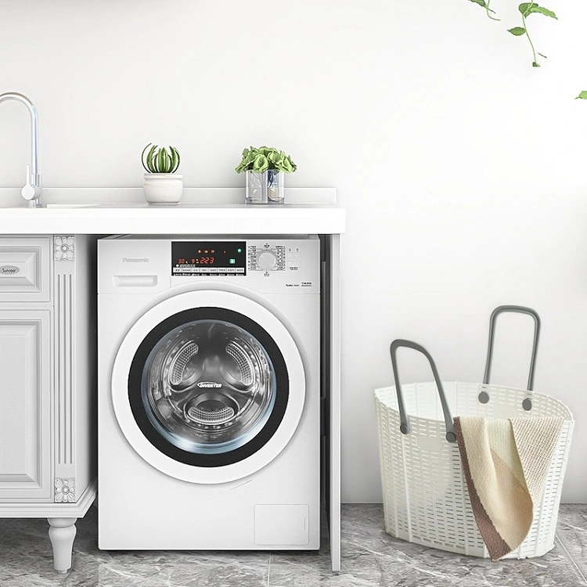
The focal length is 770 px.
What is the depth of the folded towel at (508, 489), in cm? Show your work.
Edges: (495, 419), (495, 561)
Actual span ≈ 37.6 cm
Apparent span = 561 - 419 = 142 px
Distance from the camera = focal length × actual span / apparent span = 770 × 37.6 / 142 = 203.9 cm
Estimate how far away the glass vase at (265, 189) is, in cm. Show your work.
Edges: (245, 187), (284, 187)
Actual span ≈ 12.5 cm
Apparent span = 284 - 245 = 39 px
Distance from the camera = focal length × actual span / apparent span = 770 × 12.5 / 39 = 246.8 cm
